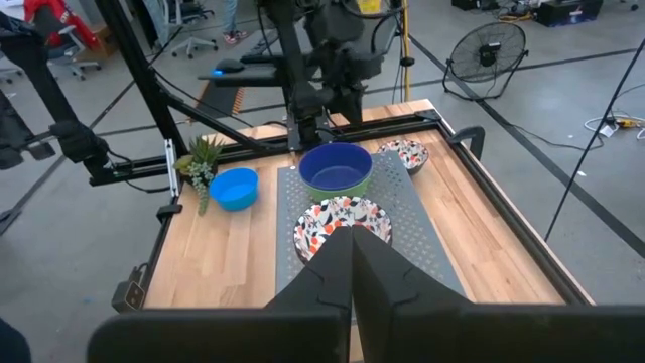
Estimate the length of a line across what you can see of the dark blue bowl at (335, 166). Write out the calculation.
Actual size ≈ 11.9 cm
Opposite edges: (299, 166), (371, 166)
Size in pixels = 371 - 299 = 72 px
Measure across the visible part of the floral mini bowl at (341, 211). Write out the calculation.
Actual size ≈ 11.8 cm
Opposite edges: (294, 235), (386, 215)
Size in pixels = √((386 - 294)² + (235 - 215)²) = 94 px
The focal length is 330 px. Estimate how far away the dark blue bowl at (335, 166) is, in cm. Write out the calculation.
Distance from the camera = focal length × actual size / size in pixels = 330 × 11.9 / 72 = 54.5 cm
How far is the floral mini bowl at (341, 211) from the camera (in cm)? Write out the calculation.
Distance from the camera = focal length × actual size / size in pixels = 330 × 11.8 / 94 = 41.4 cm
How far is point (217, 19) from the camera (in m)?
5.152
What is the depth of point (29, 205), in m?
2.423
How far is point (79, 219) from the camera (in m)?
2.223
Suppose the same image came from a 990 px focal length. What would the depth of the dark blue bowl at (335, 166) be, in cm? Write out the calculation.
Distance from the camera = focal length × actual size / size in pixels = 990 × 11.9 / 72 = 163.6 cm
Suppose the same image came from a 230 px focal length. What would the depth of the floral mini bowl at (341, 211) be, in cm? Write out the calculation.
Distance from the camera = focal length × actual size / size in pixels = 230 × 11.8 / 94 = 28.9 cm
